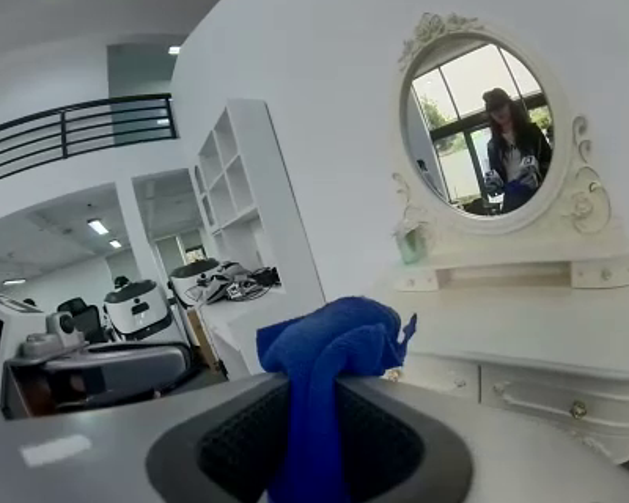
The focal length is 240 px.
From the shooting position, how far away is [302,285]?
4.451 feet

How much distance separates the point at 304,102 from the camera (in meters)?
1.072

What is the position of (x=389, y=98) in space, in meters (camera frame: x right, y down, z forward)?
(0.264, -0.544, 0.740)

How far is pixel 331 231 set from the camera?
4.034 feet

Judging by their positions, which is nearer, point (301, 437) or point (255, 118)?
point (301, 437)

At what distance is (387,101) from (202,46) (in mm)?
2229

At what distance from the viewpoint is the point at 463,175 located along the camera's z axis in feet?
2.226

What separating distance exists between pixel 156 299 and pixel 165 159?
1962 millimetres

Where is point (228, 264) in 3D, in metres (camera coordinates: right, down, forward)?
(-0.541, 0.084, 1.448)

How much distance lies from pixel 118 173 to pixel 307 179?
2769mm

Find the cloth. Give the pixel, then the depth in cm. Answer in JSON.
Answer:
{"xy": [331, 335], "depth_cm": 11.0}

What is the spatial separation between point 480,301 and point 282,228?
3.318 feet

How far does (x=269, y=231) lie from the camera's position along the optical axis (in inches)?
49.64

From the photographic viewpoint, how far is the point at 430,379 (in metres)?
0.484

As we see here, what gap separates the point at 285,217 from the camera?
1326 mm

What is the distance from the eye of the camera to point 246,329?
113.4 cm

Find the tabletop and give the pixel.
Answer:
[596,365]

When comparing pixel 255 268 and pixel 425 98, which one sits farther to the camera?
pixel 255 268

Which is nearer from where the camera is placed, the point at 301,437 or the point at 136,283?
the point at 301,437
